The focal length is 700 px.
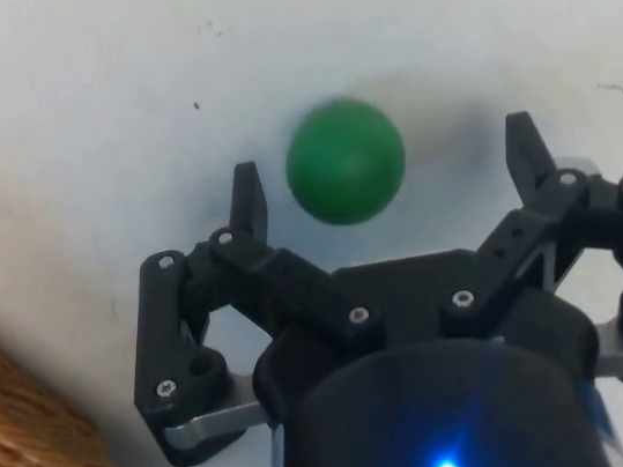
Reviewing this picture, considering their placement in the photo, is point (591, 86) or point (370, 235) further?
point (370, 235)

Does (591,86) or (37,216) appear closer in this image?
(591,86)

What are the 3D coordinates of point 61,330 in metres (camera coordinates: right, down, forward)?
(-0.119, 0.046, 0.332)

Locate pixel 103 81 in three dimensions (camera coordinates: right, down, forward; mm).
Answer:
(-75, -55, 253)

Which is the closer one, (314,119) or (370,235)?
(314,119)

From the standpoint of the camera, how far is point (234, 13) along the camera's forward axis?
0.789ft

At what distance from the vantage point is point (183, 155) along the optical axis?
0.274 meters

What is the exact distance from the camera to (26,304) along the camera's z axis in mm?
320

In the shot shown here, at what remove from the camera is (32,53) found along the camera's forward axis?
246 millimetres

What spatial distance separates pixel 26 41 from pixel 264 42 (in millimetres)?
81

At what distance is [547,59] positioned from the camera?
0.258 metres

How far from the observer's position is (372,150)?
9.26 inches

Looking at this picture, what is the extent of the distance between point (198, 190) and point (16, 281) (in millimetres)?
97

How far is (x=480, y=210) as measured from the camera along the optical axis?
30.0 cm

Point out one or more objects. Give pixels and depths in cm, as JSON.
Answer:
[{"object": "small green ball", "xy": [347, 161], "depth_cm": 23.3}]

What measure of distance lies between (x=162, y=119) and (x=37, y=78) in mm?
45

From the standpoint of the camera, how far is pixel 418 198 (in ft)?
0.966
